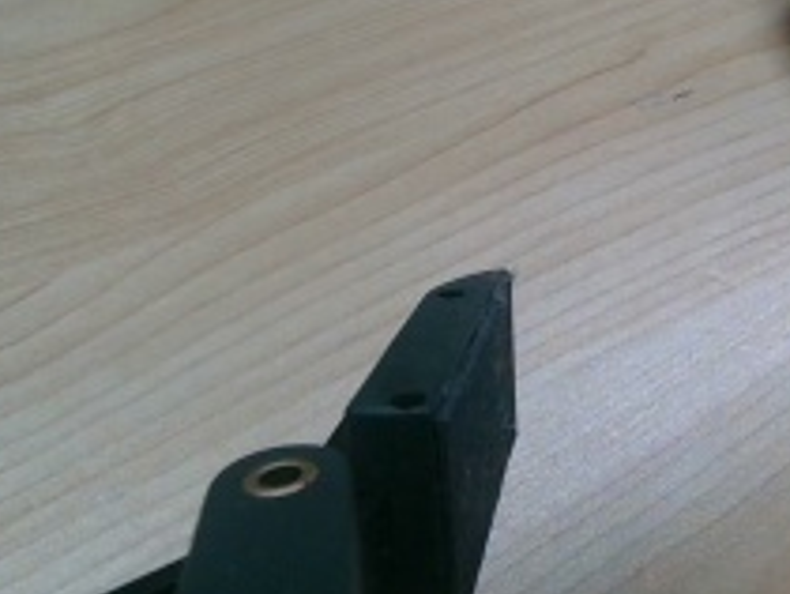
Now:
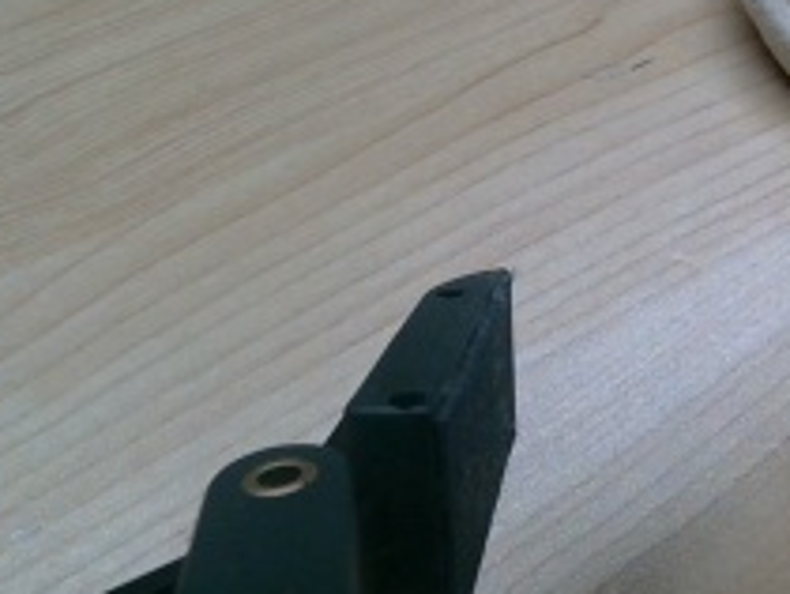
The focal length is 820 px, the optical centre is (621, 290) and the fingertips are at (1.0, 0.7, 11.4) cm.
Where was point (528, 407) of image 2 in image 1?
[573, 407]
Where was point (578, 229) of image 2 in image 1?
[623, 243]
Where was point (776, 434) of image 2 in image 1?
out of view
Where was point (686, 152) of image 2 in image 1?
[725, 176]
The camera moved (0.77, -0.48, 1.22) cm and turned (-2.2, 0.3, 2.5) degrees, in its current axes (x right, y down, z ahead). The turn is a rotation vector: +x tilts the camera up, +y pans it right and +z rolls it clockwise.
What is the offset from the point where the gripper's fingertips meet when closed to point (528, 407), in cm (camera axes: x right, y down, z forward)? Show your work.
In image 1: (573, 407)
Lens distortion: small
Corrected for the turn = (573, 407) rotated by (2.2, -0.3, -2.5) degrees = (573, 377)
Disparity in x = 573 - 528 = 45 px
Pixels from centre = 573 - 621 = -48 px
Depth = (focal length * move right - pixels from centre * move ahead) / disparity = (820 * 0.77 - (-48) * 1.22) / 45 = (631.4 - (-58.56)) / 45 = 689.96 / 45 = 15.3 cm
Right of the camera = (x - centre x) * depth / focal length = (528 - 621) * 15.3 / 820 = -1.7 cm
Down from the camera = (y - centre y) * depth / focal length = (407 - 290) * 15.3 / 820 = 2.2 cm
From the fingertips = (right, down, depth) - fingertips = (-1.7, 2.2, 15.3) - (1.0, 0.7, 11.4) = (-2.7, 1.5, 3.9) cm
If I closed now, would that point be between the fingertips? no
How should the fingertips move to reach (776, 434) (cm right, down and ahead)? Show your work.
In image 1: out of view, so can't triangulate
Depth by eye ≈ 15.1 cm
Right of the camera = (x - centre x) * depth / focal length = (776 - 621) * 15.1 / 820 = 2.9 cm
Down from the camera = (y - centre y) * depth / focal length = (434 - 290) * 15.1 / 820 = 2.7 cm
From the fingertips = (right, down, depth) - fingertips = (2.9, 2.7, 15.1) - (1.0, 0.7, 11.4) = (1.9, 2.0, 3.7) cm
If I closed now, would that point be between the fingertips? no
